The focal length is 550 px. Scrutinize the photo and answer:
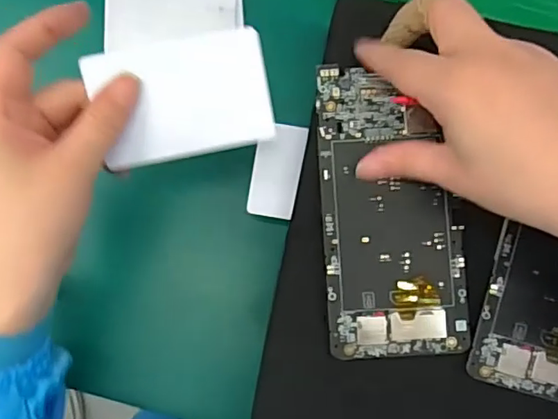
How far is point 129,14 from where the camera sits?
37.0cm

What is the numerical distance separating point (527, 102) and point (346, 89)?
0.330 feet

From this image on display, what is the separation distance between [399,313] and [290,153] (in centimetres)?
10.6

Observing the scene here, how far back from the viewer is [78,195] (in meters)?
0.252

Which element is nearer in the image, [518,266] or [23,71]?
[23,71]

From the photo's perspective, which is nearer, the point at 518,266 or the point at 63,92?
the point at 63,92

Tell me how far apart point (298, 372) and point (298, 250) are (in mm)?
65

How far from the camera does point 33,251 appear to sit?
0.240 meters

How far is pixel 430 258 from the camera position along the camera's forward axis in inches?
11.59

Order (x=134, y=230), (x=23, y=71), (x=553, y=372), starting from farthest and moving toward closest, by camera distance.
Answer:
1. (x=134, y=230)
2. (x=553, y=372)
3. (x=23, y=71)

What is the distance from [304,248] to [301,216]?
18 millimetres

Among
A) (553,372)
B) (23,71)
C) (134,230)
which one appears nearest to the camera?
(23,71)

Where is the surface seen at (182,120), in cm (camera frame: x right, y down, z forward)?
(-4.9, -4.5, 28.0)

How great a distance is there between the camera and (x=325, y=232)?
0.295 meters

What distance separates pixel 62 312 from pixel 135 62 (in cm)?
18.4

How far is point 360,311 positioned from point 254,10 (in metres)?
0.224

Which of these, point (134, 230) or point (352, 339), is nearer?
point (352, 339)

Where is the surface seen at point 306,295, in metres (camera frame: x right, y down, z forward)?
(0.015, 0.046, 0.297)

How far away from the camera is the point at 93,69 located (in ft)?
0.881

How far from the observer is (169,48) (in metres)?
0.287

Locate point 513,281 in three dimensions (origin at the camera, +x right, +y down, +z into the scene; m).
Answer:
(0.124, 0.038, 0.291)

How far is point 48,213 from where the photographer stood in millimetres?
240

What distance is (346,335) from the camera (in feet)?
0.953
